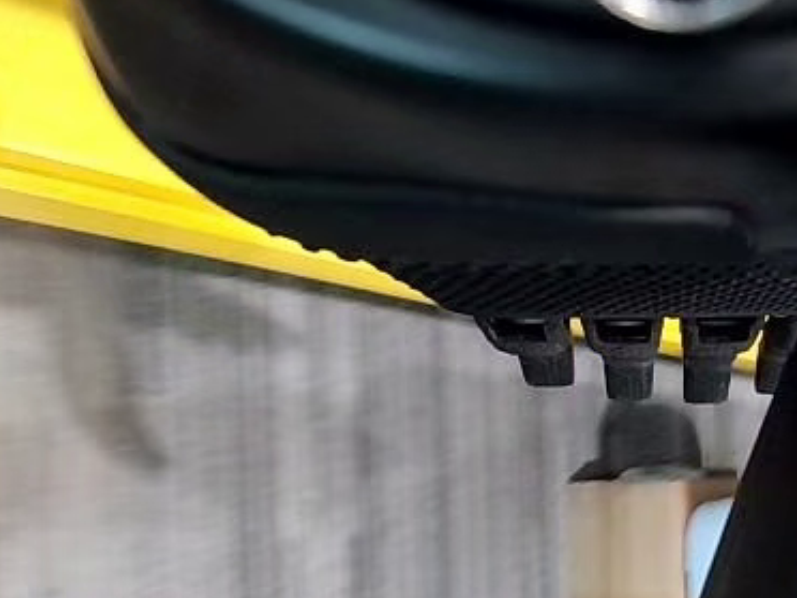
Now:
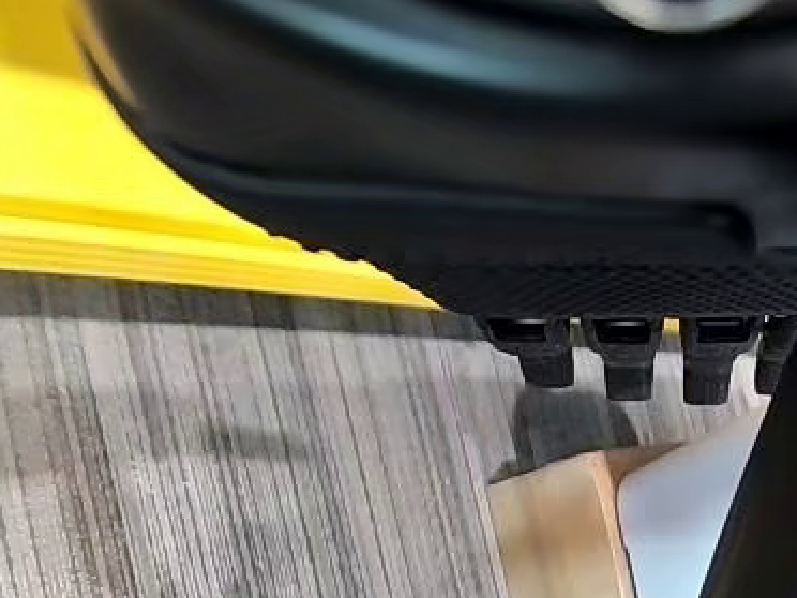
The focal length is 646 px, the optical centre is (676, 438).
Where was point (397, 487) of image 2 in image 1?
[492, 472]
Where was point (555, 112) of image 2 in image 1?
on the gripper
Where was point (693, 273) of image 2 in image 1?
on the gripper
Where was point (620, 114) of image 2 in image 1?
on the gripper
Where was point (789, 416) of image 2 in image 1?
on the gripper
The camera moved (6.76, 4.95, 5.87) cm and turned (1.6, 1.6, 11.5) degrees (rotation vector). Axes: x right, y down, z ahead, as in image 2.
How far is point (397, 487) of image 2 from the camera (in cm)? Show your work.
Match in image 1: (492, 472)
Lens distortion: small
With the camera's turn undone = (492, 472) rotated by (-1.6, -1.6, -11.5) degrees = (484, 529)
Shift in x = 484 - 397 = 87 px
Pixels from centre = 484 - 676 = -192 px
Depth = (focal length * move right - pixels from centre * move ahead) / shift = (646 * 6.76 - (-192) * 5.87) / 87 = (4366.96 - (-1127.04)) / 87 = 5494 / 87 = 63.1 cm
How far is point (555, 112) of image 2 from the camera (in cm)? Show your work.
Match in image 1: it moves with the camera, so can't triangulate
Estimated depth: about 4.7 cm
